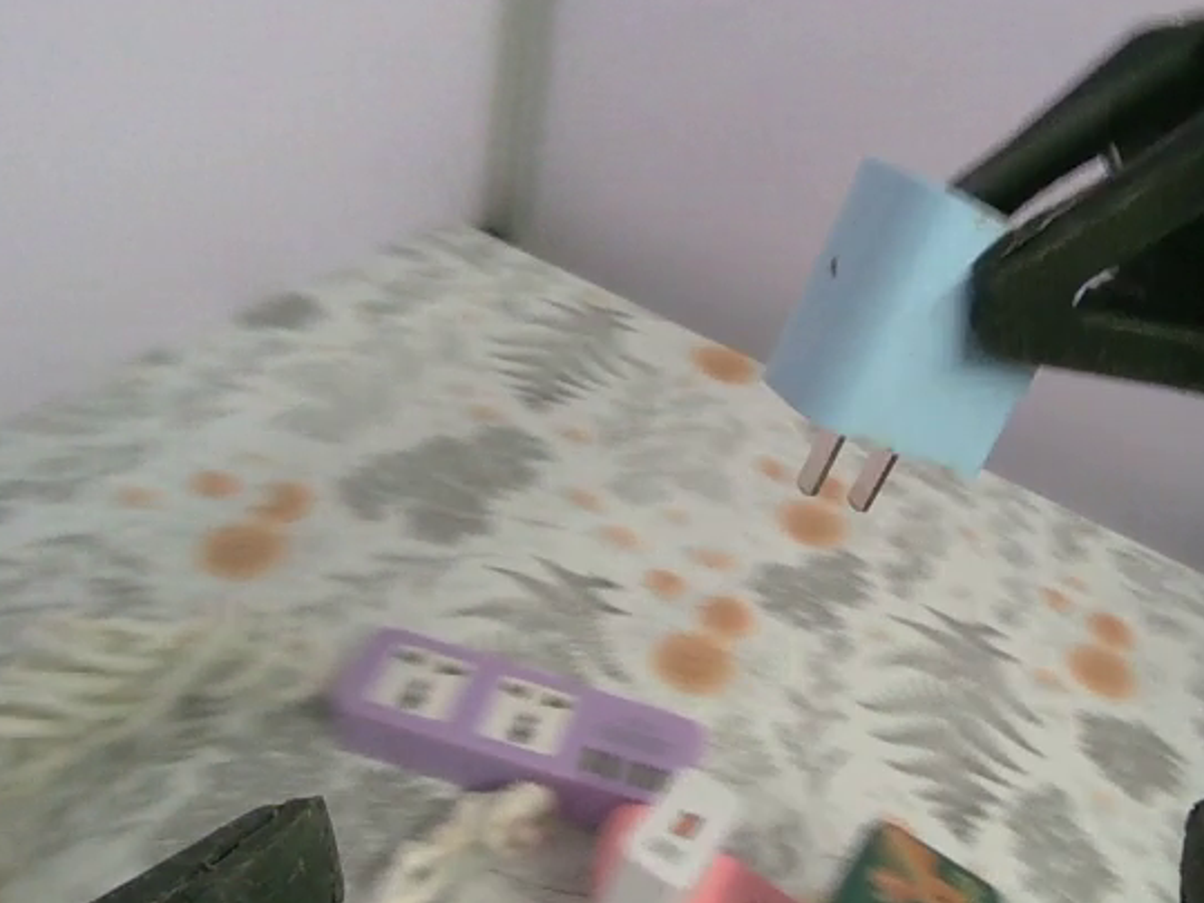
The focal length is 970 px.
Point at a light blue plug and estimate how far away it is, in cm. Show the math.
Position in the image: (890, 327)
Edges: (867, 441), (978, 204)
Size in the image = sqrt((978 - 867)^2 + (441 - 204)^2) = 262 px
Real size ≈ 4.1 cm
Distance from the camera = focal length * real size / size in the image = 970 * 4.1 / 262 = 15.2 cm
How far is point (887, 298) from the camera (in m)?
0.154
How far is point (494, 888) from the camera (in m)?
0.395
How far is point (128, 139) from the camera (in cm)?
50.7
